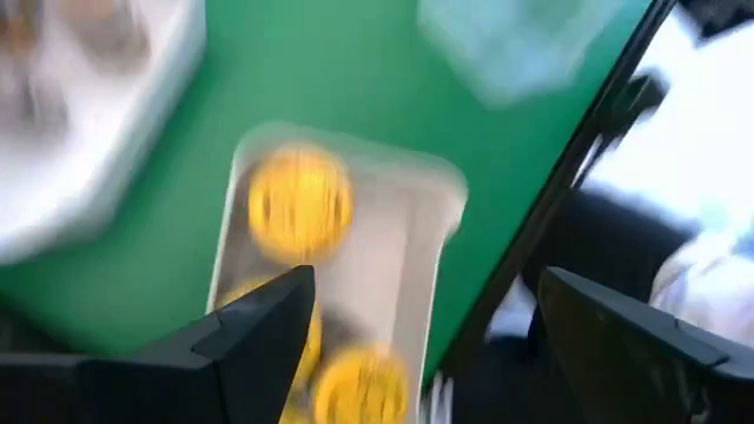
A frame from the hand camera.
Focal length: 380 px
The jaws are nearer to one of the yellow lid located at (299, 192) and the small white holder located at (68, 169), namely the yellow lid.
